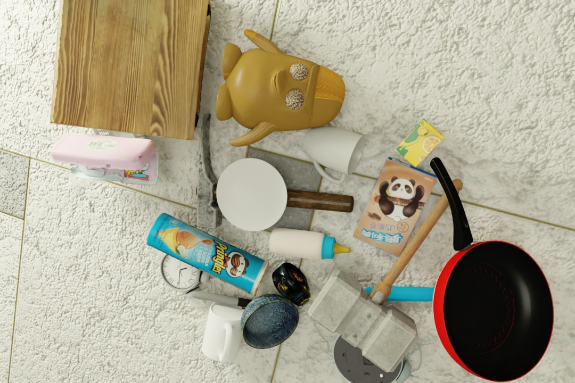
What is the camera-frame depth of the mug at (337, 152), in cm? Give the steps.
Opposite edges: (302, 146), (364, 146)
True span across the line of sight ≈ 10.9 cm
Span in the image = 364 - 302 = 62 px
Focal length ≈ 490 px
Distance from the camera = focal length * true span / span in the image = 490 * 10.9 / 62 = 86.1 cm
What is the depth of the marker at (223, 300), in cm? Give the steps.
Opposite edges: (187, 294), (248, 304)
True span across the line of sight ≈ 12.2 cm
Span in the image = sqrt((248 - 187)^2 + (304 - 294)^2) = 62 px
Distance from the camera = focal length * true span / span in the image = 490 * 12.2 / 62 = 96.4 cm
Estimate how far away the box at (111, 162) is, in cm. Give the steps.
Opposite edges: (50, 153), (158, 163)
True span across the line of sight ≈ 20.9 cm
Span in the image = sqrt((158 - 50)^2 + (163 - 153)^2) = 108 px
Distance from the camera = focal length * true span / span in the image = 490 * 20.9 / 108 = 94.8 cm
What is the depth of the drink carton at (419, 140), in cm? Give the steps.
Opposite edges: (434, 127), (405, 159)
True span across the line of sight ≈ 6.8 cm
Span in the image = sqrt((434 - 405)^2 + (159 - 127)^2) = 43 px
Distance from the camera = focal length * true span / span in the image = 490 * 6.8 / 43 = 77.5 cm
